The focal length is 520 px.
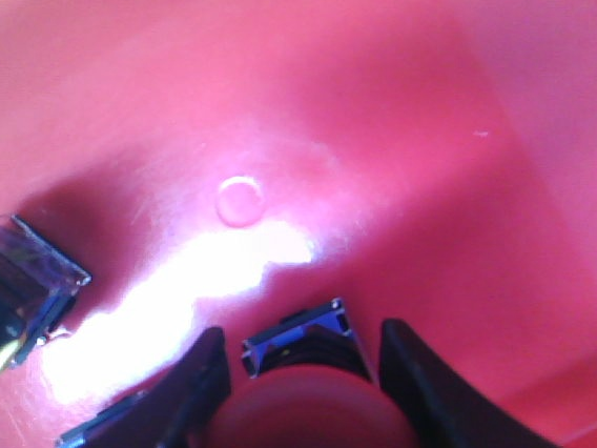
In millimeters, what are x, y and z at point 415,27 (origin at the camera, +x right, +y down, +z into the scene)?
(33, -56, 148)

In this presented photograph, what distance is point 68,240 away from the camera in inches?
6.25

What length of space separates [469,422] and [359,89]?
0.332 feet

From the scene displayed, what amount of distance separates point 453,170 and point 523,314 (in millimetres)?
46

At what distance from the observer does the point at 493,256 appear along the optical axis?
15.0 centimetres

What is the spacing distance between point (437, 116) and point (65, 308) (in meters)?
0.122

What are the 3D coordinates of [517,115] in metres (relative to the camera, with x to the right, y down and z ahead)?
(0.062, -0.031, 0.147)

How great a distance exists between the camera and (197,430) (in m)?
0.084

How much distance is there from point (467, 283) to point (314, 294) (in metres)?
0.044

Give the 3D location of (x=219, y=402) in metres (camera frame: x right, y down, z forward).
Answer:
(-0.015, 0.034, 0.098)

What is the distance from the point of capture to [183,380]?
0.091 meters

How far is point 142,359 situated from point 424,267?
89 millimetres

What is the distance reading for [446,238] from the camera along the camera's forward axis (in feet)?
0.493

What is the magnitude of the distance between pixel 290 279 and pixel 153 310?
4.3cm

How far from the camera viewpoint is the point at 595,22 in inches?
5.68

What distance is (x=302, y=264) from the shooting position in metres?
0.154

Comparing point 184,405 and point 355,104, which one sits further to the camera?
point 355,104

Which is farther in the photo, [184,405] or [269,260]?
[269,260]

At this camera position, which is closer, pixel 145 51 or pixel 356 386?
pixel 356 386

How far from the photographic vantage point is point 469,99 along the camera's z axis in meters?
0.148

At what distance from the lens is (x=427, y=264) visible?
15.1 centimetres
